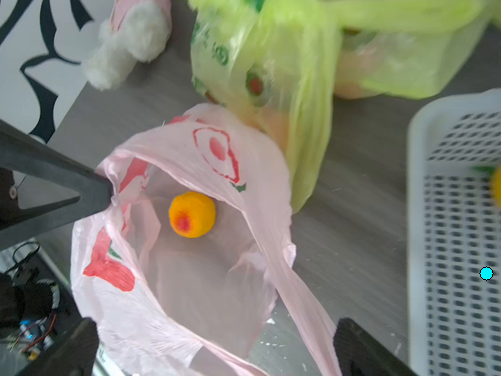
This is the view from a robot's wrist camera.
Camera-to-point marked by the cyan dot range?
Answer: From the lens, the point marked by the cyan dot is about 27.7 centimetres away.
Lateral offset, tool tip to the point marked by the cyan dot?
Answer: Centering the tool tip on the point marked by the cyan dot calls for a sideways translation of 30.4 centimetres right.
